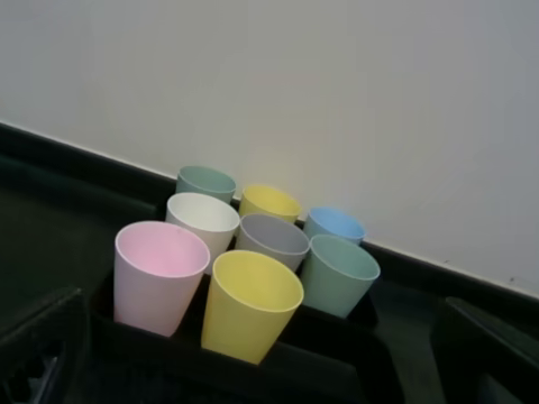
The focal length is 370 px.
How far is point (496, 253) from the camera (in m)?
0.513
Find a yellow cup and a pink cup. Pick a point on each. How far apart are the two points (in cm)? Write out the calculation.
Yellow cup: pixel (256, 287), depth ≈ 32.6 cm
Pink cup: pixel (162, 253), depth ≈ 32.4 cm
Gap across the image ≈ 9.0 cm
Depth gap = 32.6 - 32.4 = 0.2 cm
Distance = √(gap across the image² + depth gap²) = √(9.0² + 0.2²) = 9.0 cm
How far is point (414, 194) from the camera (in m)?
0.496
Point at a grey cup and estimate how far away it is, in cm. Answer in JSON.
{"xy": [279, 239], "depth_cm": 40.7}
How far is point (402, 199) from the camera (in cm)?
50.0
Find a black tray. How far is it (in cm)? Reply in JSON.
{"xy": [327, 365], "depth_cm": 35.5}
